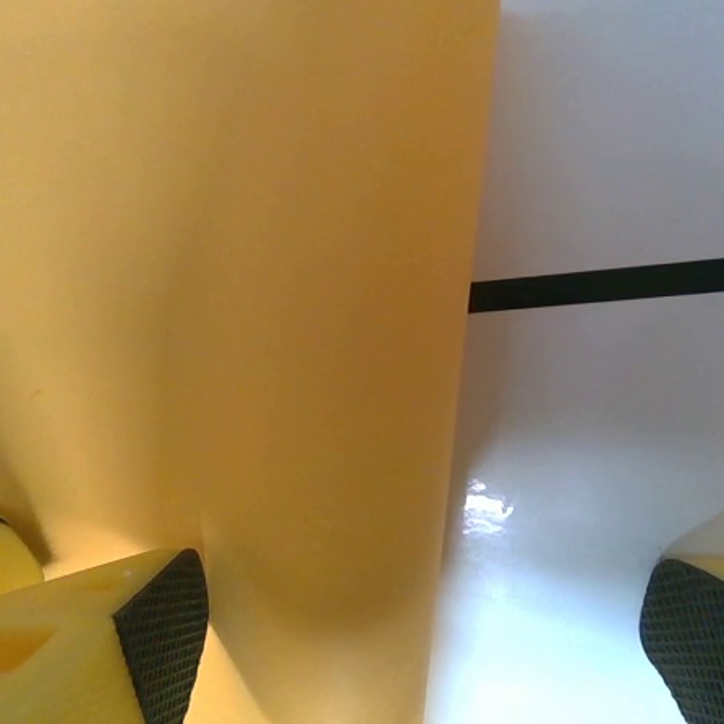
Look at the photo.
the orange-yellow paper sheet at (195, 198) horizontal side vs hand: left
